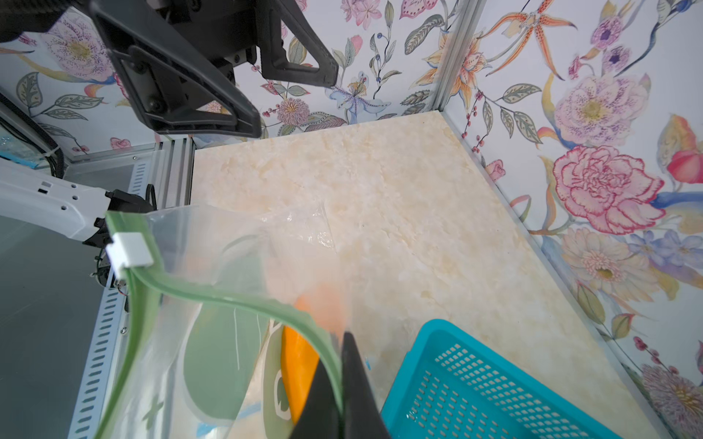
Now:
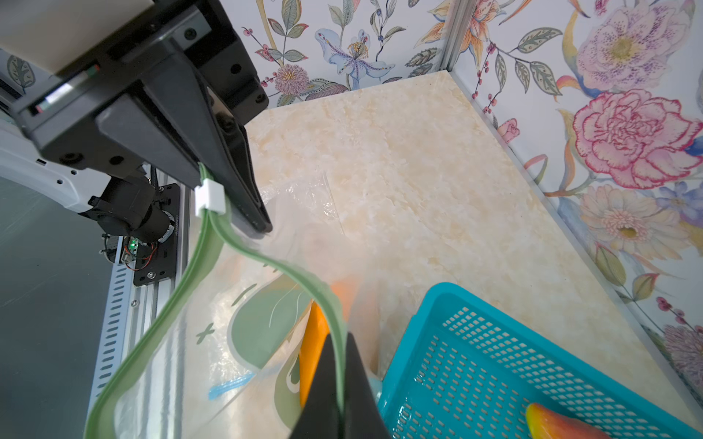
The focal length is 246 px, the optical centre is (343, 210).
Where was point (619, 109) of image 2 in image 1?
[592, 161]
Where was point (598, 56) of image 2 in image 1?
[573, 114]
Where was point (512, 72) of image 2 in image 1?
[497, 118]
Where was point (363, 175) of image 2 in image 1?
[360, 206]
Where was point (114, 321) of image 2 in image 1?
[101, 349]
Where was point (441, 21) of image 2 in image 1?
[434, 68]
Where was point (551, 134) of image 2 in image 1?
[533, 177]
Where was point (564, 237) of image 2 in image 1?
[547, 274]
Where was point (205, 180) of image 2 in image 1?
moved
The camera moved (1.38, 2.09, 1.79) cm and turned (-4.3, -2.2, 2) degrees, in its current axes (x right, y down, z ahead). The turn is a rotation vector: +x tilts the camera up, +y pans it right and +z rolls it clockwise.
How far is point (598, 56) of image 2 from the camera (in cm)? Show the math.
Match in image 1: (573, 114)
Lens distortion: small, but non-square pixels can throw off triangulation
Estimated depth ≈ 38.0 cm
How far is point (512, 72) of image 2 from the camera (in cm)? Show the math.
Match in image 1: (497, 118)
Lens distortion: small, but non-square pixels can throw off triangulation
Estimated depth ≈ 53.2 cm
